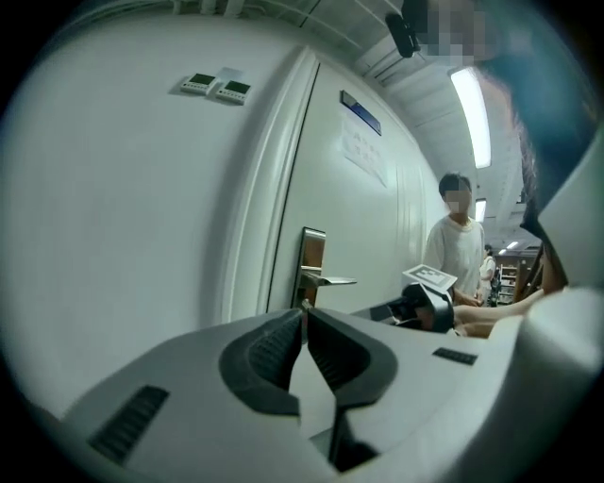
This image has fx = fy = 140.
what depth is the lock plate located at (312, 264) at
37.3 cm or so.
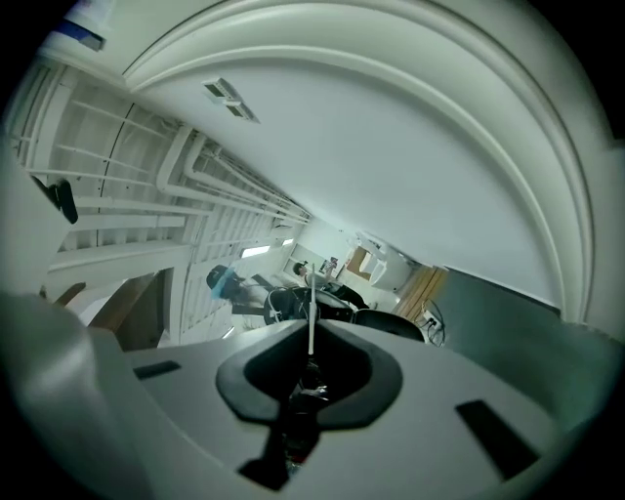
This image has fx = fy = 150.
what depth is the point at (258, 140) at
62.2 cm or so.
